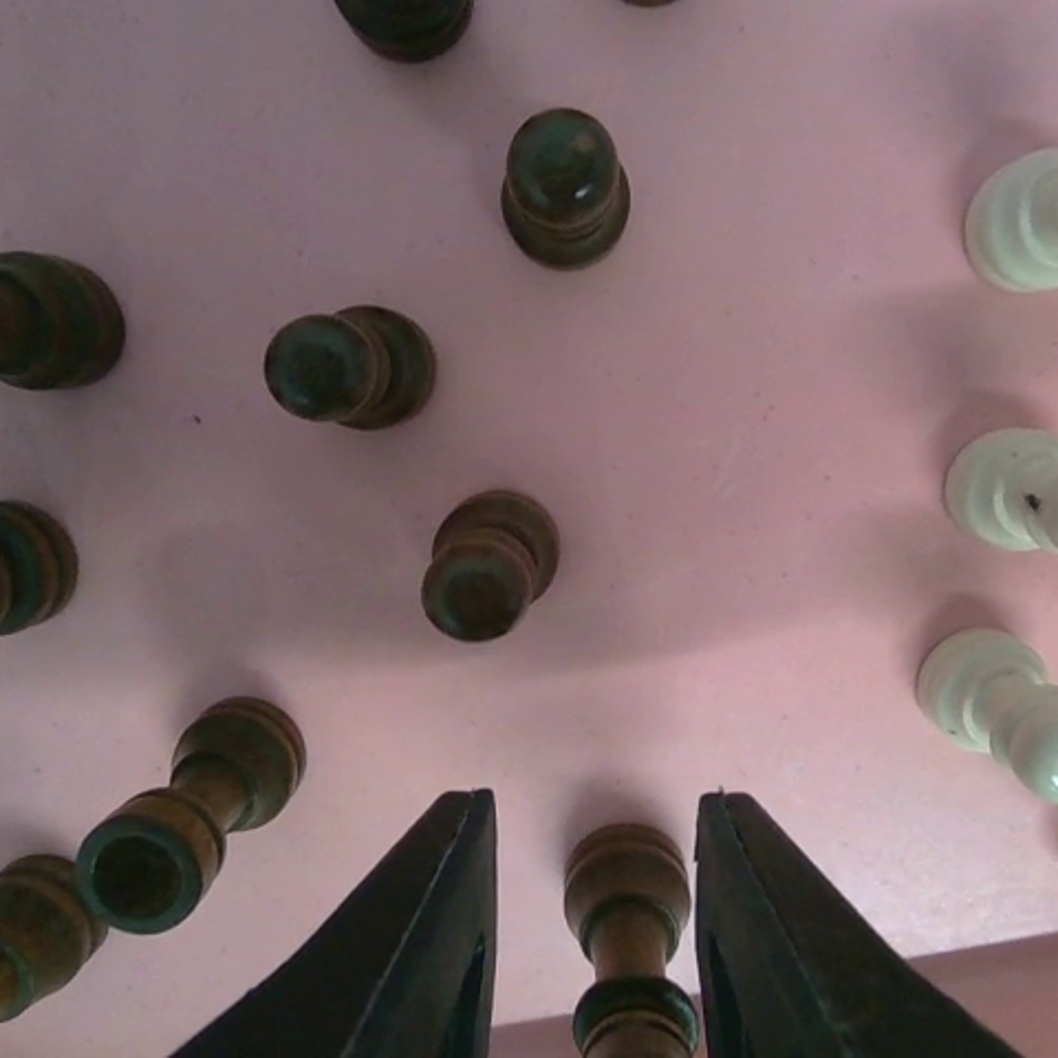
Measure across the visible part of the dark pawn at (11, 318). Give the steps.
True size: about 1.5 cm
Endpoints: (11, 252), (11, 384)
Size in pixels = 384 - 252 = 132 px
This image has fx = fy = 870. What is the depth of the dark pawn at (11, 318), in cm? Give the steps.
Depth = focal length * true size / size in pixels = 870 * 1.5 / 132 = 9.9 cm
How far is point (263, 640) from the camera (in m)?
0.117
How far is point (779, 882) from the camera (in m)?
0.069
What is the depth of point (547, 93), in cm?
10.5
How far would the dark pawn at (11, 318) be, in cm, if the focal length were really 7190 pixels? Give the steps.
Depth = focal length * true size / size in pixels = 7190 * 1.5 / 132 = 81.7 cm
